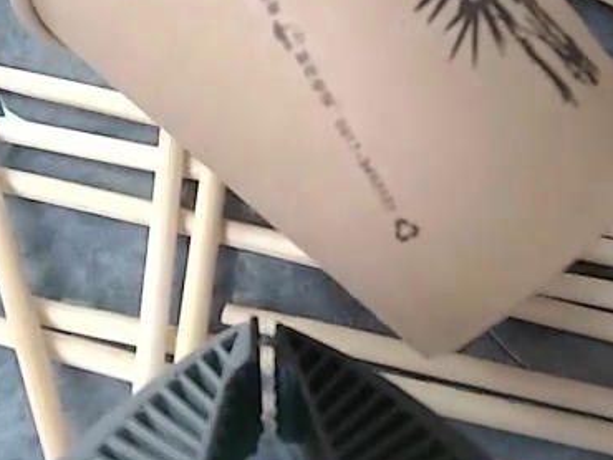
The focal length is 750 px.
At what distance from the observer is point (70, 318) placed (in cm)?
13.6

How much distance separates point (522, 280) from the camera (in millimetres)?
85

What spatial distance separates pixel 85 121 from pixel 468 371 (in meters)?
0.084

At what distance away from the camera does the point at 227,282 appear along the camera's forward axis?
0.447 ft

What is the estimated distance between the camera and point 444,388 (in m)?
0.131

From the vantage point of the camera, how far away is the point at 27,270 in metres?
0.140

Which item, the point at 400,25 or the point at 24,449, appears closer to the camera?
the point at 400,25

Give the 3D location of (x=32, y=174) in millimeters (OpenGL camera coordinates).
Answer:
(-50, 10, -138)

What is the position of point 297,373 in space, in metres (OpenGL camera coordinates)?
(-0.001, -0.021, -0.109)

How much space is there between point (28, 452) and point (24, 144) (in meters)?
0.056

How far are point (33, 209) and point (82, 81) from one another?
0.084ft

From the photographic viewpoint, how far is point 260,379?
0.133m

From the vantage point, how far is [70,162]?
0.141 meters

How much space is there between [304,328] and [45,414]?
4.7 cm

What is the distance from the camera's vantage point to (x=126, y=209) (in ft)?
0.450

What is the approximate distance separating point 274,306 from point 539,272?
2.46 inches

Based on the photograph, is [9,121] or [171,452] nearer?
[171,452]

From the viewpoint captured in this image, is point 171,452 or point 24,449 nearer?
point 171,452

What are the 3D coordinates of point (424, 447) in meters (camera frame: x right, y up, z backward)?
(0.015, -0.027, -0.093)

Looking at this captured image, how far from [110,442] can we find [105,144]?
62 millimetres

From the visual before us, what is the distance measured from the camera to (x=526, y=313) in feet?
0.435
